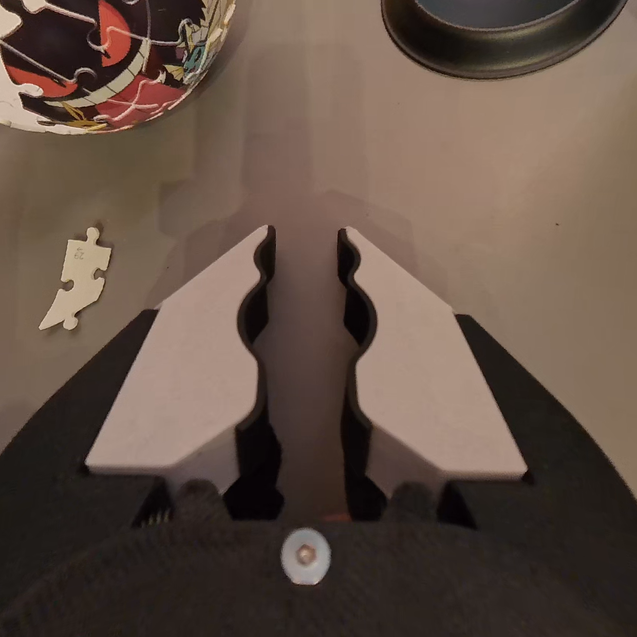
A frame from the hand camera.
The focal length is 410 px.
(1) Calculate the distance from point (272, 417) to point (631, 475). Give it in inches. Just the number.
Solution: 4.2
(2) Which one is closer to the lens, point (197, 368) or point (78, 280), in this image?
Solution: point (197, 368)
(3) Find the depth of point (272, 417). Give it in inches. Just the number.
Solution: 5.9
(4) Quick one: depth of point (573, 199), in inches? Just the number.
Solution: 5.4
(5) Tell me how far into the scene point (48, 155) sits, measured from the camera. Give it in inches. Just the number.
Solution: 7.7
